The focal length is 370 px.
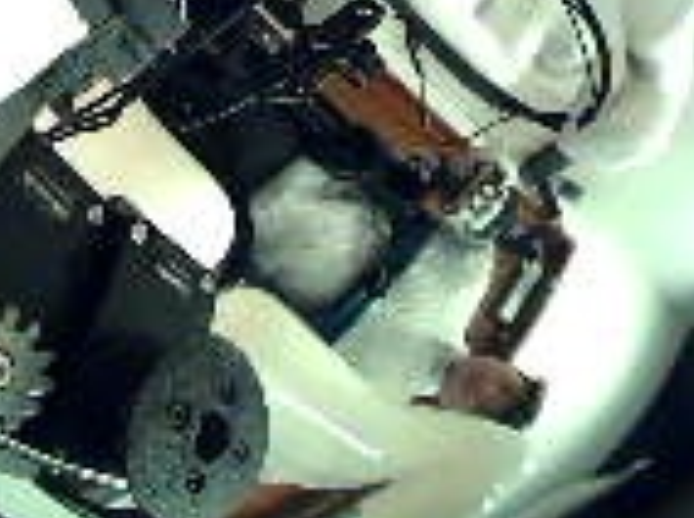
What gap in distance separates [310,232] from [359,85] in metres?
0.46

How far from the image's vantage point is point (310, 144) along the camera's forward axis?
0.78m

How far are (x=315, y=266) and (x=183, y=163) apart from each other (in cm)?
54.2

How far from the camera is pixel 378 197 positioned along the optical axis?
810 millimetres

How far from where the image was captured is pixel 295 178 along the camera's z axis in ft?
2.51

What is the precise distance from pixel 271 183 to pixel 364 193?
0.18m

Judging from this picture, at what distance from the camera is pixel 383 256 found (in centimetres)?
78.3

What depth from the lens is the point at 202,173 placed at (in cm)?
22.1

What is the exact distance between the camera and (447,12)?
1.139 ft

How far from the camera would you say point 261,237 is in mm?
746

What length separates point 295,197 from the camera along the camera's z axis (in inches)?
29.86

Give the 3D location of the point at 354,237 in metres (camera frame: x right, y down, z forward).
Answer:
(0.012, -0.041, 0.782)

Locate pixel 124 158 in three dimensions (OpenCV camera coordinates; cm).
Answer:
(-11.5, -4.1, 18.3)

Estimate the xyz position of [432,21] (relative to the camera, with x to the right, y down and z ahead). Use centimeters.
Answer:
(10.3, -22.4, 35.6)

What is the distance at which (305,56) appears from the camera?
29.9cm

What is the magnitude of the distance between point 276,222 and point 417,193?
0.27 metres
